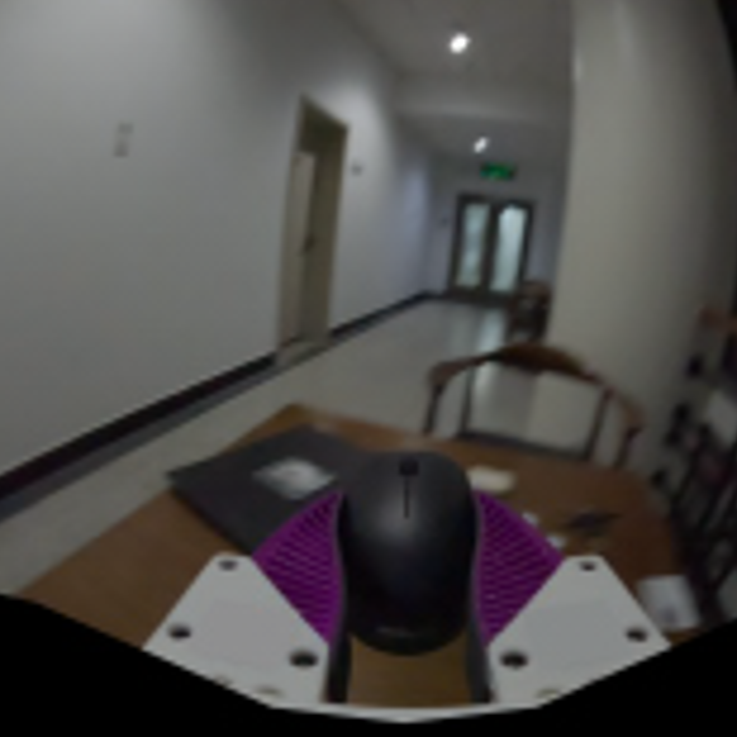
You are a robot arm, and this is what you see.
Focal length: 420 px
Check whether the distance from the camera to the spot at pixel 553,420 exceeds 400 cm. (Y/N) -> N.
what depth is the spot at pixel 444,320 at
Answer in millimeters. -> 5929 mm, roughly.
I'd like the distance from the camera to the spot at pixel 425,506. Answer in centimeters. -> The camera is 12.1 cm from the spot at pixel 425,506.
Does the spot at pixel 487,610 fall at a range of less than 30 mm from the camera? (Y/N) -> N.
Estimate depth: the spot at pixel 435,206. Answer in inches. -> Approximately 268.3 in.
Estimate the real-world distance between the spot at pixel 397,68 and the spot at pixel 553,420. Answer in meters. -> Straight line: 4.223 m.
